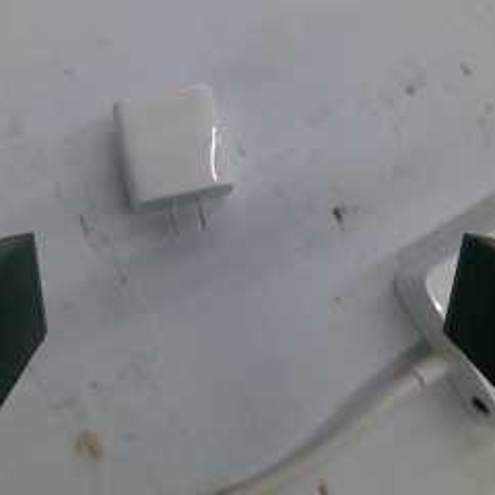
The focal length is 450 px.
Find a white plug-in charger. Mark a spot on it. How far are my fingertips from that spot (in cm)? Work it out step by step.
Where the fingertips would meet: pixel (242, 277), depth ≈ 11.4 cm
White plug-in charger: pixel (176, 161), depth ≈ 20.0 cm
Ahead = object depth - fingertip depth = 20.0 - 11.4 = 8.6 cm
Right of the fingertips ≈ -2.2 cm
Down from the fingertips ≈ -4.6 cm
Distance = √(ahead² + right² + down²) = √(8.6² + (-2.2)² + (-4.6)²) = 10.0 cm
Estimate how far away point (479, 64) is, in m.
0.23
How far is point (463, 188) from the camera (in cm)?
22.6
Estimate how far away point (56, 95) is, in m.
0.23
